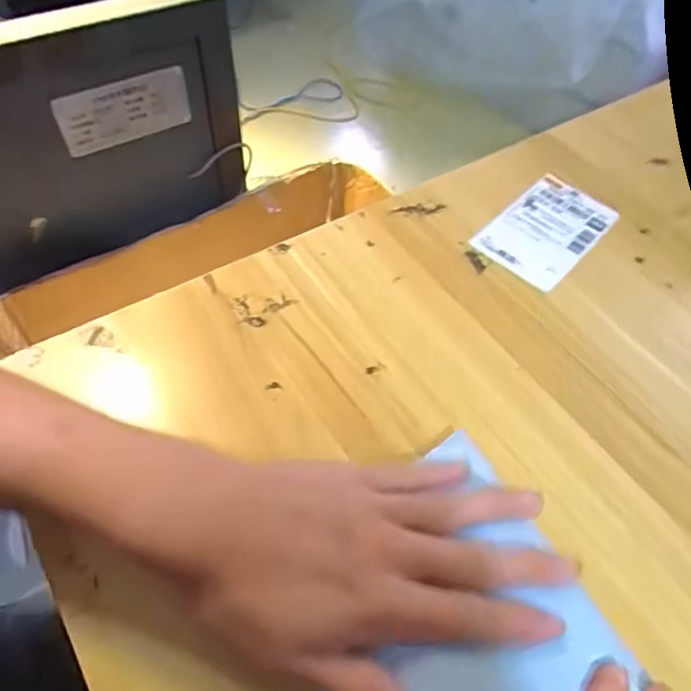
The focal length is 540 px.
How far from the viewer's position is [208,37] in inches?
24.90

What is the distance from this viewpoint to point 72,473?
0.233 metres

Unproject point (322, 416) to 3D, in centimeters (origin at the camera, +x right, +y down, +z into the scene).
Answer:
(-1.5, 4.7, 35.5)

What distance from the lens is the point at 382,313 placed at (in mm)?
404

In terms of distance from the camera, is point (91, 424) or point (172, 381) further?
point (172, 381)

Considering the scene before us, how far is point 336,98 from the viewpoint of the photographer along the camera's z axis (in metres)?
1.844

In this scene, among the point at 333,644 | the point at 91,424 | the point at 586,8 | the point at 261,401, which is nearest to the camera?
the point at 333,644

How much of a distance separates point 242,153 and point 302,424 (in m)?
0.543

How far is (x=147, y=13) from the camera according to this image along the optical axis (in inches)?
22.85

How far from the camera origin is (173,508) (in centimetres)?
22.7

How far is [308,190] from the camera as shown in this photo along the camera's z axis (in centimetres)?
86.8

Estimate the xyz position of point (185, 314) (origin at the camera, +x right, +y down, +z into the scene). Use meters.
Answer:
(-0.116, -0.023, 0.394)

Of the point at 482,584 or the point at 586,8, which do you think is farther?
the point at 586,8

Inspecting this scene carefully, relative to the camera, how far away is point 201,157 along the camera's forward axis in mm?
747

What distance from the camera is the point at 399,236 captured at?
1.491ft

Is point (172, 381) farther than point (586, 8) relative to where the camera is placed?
No

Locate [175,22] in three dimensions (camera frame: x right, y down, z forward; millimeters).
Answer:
(-188, -357, 601)

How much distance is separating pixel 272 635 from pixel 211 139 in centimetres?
66.5

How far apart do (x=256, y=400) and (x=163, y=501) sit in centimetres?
13.2

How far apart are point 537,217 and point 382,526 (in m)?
0.336

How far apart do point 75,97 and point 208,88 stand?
0.158 meters

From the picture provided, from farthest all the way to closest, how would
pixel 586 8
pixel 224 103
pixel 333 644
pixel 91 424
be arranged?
pixel 586 8 → pixel 224 103 → pixel 91 424 → pixel 333 644

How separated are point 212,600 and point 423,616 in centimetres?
9.1
